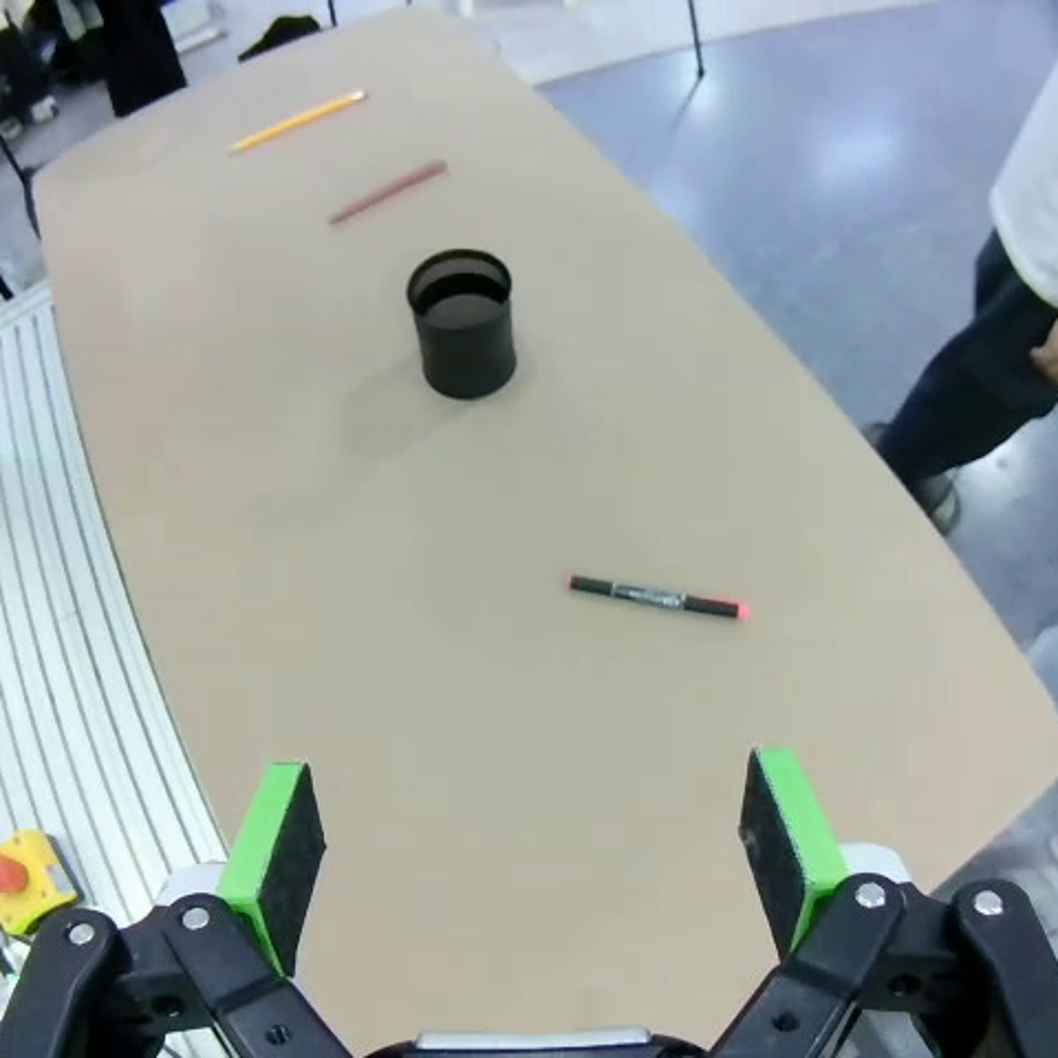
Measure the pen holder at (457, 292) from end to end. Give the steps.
Physical span ≈ 12.2 cm
Edges: (457, 249), (465, 397)
Span in the image = √((465 - 457)² + (397 - 249)²) = 148 px
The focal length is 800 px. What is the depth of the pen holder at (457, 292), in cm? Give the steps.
Depth = focal length · physical span / span in the image = 800 · 12.2 / 148 = 65.9 cm
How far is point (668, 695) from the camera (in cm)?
56.0
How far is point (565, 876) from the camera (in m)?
0.512
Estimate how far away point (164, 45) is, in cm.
164.8
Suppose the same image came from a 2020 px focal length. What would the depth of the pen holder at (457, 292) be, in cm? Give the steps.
Depth = focal length · physical span / span in the image = 2020 · 12.2 / 148 = 166.5 cm
